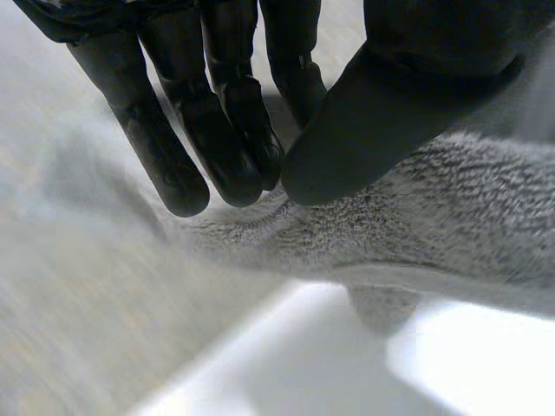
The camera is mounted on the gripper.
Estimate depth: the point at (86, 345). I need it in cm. Around 60.0 cm.
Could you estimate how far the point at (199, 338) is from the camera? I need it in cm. 65.8 cm, roughly.
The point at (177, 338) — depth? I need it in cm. The camera is 64.7 cm from the point at (177, 338).
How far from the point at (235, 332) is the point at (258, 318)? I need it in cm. It's about 5.1 cm.
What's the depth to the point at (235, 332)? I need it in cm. The depth is 60.5 cm.
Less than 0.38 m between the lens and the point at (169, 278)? No
